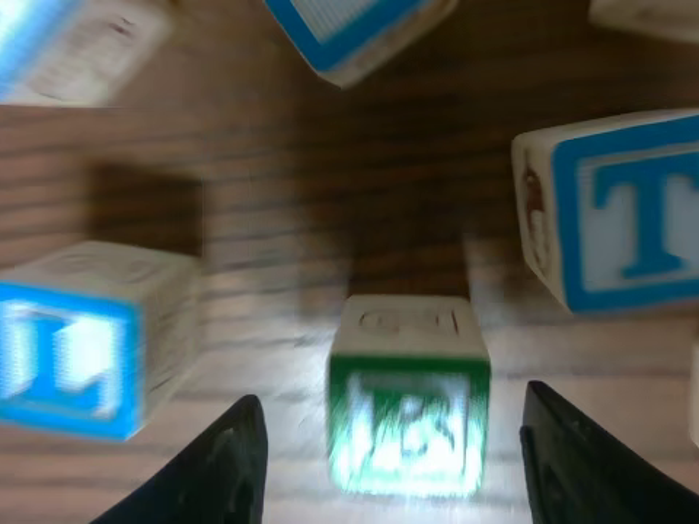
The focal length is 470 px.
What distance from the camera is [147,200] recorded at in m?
0.115

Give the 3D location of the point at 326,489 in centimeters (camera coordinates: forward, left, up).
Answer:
(13.2, 0.6, -6.3)

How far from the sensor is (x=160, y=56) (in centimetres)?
10.5

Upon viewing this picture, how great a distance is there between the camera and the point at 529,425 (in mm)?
91

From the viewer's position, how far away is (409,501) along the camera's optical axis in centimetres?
13.0

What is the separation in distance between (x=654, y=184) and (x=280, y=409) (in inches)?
3.96

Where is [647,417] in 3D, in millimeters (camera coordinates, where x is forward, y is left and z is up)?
(115, -76, -40)

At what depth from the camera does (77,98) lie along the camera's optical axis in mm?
101

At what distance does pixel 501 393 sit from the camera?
118 millimetres

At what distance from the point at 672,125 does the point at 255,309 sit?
3.72 inches

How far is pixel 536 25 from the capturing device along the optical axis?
0.095 metres

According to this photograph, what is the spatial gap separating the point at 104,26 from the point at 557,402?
0.105 m

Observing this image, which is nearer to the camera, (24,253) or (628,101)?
(628,101)

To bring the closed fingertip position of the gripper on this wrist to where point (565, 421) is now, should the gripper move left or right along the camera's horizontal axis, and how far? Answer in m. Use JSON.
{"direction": "right", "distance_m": 0.028}

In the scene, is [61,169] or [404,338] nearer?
[404,338]

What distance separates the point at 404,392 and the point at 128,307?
53 mm

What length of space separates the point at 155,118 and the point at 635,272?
10.3 cm

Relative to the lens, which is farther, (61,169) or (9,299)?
(61,169)

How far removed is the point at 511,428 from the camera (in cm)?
12.0

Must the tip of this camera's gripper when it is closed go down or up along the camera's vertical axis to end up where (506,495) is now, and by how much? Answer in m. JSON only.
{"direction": "down", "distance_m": 0.030}

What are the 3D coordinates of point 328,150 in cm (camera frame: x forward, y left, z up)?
(10.7, 0.4, 2.5)

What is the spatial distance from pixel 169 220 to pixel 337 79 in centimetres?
5.4

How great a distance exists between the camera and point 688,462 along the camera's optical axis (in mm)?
117

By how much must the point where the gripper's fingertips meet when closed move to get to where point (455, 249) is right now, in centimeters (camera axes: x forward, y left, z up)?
(1.5, -1.8, 3.7)

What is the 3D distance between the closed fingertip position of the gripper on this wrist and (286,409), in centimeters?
3.9
